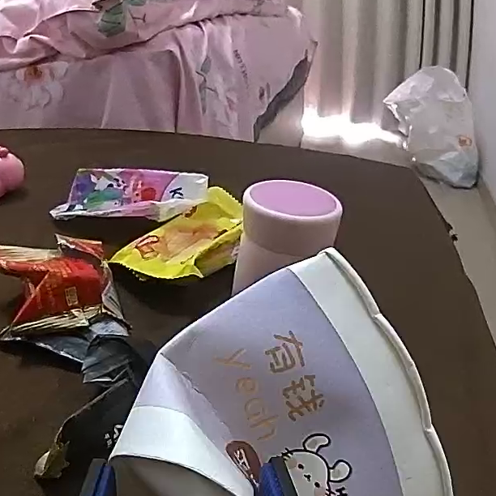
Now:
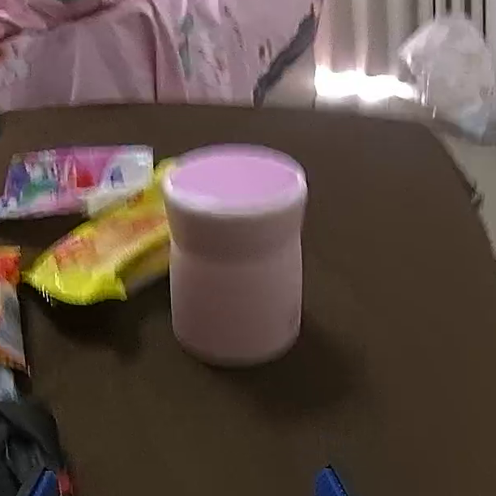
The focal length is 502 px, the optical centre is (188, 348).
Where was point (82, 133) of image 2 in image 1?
[123, 154]
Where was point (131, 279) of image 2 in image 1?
[202, 269]
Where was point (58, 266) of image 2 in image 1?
[141, 254]
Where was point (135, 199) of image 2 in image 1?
[191, 212]
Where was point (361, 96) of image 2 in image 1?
[345, 138]
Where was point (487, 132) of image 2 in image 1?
[463, 177]
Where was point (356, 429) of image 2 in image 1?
hidden
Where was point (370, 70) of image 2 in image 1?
[355, 115]
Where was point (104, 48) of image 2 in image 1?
[135, 80]
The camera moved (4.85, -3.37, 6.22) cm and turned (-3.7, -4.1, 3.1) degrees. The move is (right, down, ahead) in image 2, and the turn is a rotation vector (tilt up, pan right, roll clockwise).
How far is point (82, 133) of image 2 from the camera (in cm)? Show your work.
Match in image 1: (123, 154)
Lens distortion: too large to triangulate
Estimated depth: about 38.7 cm
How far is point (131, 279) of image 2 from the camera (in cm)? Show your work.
Match in image 1: (202, 269)
Lens distortion: small
With the camera's turn undone = (202, 269) rotated by (3.7, 4.1, -3.1) degrees = (233, 233)
Shift in x = 233 - 131 = 102 px
Pixels from centre = 233 - 188 = 45 px
Depth = (focal length * move right - pixels from centre * move ahead) / shift = (502 * 4.85 - 45 * 6.22) / 102 = (2434.7 - 279.9) / 102 = 2154.8 / 102 = 21.1 cm
